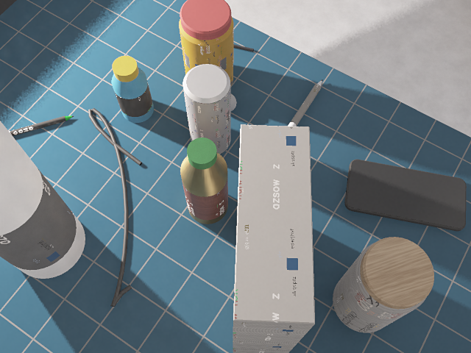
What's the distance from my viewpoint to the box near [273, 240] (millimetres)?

402 mm

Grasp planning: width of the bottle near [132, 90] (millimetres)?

41 mm

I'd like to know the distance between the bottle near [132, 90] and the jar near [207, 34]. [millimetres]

117 mm

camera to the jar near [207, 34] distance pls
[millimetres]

598 mm

